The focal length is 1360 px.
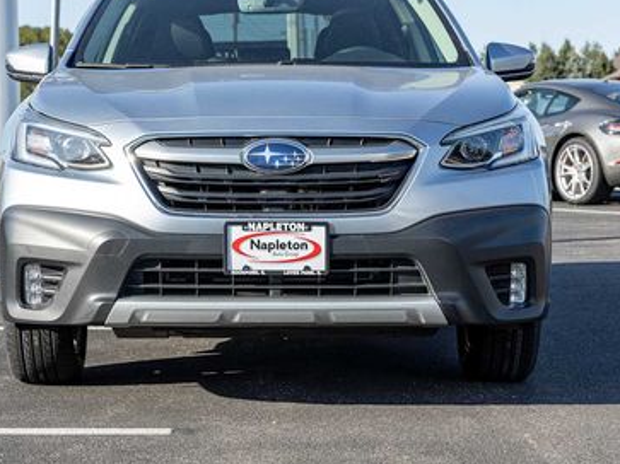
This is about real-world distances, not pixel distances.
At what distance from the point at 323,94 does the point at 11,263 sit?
1334 mm

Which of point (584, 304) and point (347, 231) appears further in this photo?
point (584, 304)

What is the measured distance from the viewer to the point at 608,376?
5783 mm

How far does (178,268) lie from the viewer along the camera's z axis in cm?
484

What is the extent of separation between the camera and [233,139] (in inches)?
192

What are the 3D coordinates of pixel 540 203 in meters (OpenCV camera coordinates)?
(0.86, -0.11, 5.14)

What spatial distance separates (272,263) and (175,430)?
2.21 ft

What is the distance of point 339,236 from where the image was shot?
4820 millimetres

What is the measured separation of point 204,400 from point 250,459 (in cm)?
97

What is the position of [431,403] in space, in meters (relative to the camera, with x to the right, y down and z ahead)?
(0.46, 0.65, 5.23)

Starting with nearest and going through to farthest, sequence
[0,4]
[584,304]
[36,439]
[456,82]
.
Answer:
[36,439] < [456,82] < [584,304] < [0,4]

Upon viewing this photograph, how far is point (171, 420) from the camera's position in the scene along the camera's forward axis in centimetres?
492

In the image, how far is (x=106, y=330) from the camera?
7.08m

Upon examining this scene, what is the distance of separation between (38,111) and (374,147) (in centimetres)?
132

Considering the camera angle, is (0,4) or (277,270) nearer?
(277,270)

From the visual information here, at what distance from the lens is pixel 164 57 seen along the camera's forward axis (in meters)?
6.07

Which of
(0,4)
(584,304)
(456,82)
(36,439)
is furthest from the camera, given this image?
(0,4)

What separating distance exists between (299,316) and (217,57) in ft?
5.73

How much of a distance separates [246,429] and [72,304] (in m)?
0.77

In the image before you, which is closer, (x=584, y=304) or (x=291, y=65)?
(x=291, y=65)

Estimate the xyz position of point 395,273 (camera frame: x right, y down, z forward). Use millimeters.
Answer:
(305, 149, 4903)

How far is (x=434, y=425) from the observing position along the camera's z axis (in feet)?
15.9

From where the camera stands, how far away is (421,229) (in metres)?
4.86
